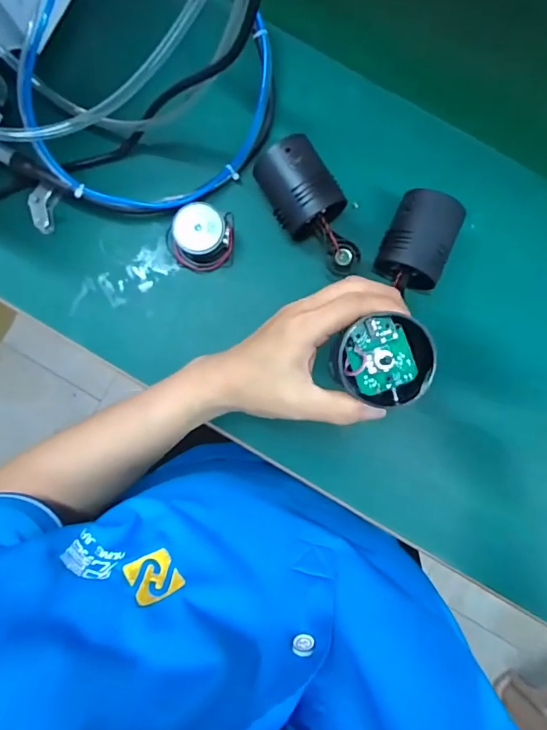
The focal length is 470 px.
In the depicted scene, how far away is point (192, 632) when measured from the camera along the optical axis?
0.206 meters

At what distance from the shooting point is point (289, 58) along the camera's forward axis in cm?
42.3

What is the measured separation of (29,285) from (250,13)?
293 millimetres

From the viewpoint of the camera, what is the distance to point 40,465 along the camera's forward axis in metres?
0.334

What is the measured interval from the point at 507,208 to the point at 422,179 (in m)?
0.084

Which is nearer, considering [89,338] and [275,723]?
[275,723]

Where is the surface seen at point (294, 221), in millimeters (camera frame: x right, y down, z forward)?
(17, -117, 380)

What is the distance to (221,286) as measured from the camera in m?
0.422

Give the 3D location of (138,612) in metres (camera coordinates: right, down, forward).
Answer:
(-0.062, 0.114, 0.214)

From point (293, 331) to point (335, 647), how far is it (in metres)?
0.168

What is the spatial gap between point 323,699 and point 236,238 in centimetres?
34.6

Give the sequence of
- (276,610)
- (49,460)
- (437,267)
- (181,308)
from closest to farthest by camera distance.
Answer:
1. (276,610)
2. (49,460)
3. (437,267)
4. (181,308)

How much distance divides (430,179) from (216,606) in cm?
40.7

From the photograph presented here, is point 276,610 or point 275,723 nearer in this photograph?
point 275,723

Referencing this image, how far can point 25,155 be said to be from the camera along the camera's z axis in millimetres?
376

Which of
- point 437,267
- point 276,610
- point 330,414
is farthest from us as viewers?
point 437,267

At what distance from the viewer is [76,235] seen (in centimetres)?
42.6

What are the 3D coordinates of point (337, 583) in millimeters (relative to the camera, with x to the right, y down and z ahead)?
(35, 117, 251)

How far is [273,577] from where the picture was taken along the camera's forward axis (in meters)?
0.245

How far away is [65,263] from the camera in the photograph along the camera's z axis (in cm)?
42.8

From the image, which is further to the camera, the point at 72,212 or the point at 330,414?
the point at 72,212

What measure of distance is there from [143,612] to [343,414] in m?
0.155

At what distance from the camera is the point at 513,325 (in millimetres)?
458
